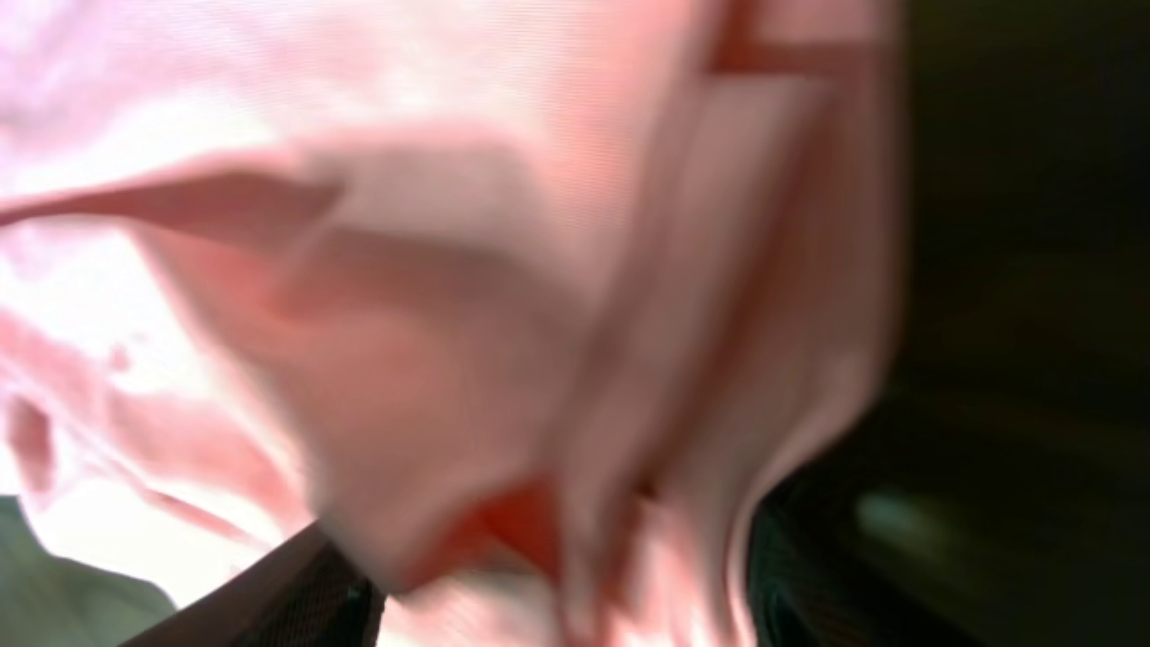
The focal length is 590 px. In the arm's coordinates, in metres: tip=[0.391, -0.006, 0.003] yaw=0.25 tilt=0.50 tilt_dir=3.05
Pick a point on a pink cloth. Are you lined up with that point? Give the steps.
Pink cloth: at (450, 290)
Spot straight below the gripper: (580, 521)
Offset right in the image ~ -0.026 m
Offset up in the image ~ 0.037 m
Image right, in the arm's axes = (cos(yaw), sin(yaw)) = (cos(0.25), sin(0.25)) = (0.969, 0.247)
Image up, in the arm's axes = (-sin(yaw), cos(yaw)) = (-0.247, 0.969)
Move = offset right * image right + offset up * image up = -0.026 * (0.969, 0.247) + 0.037 * (-0.247, 0.969) = (-0.034, 0.029) m
Target = tip + move = (0.391, -0.006) + (-0.034, 0.029) = (0.357, 0.023) m
Length of the move = sqrt((-0.034)**2 + 0.029**2) = 0.045 m
Lined up (within 0.02 m)? 0.045 >= 0.02, so no
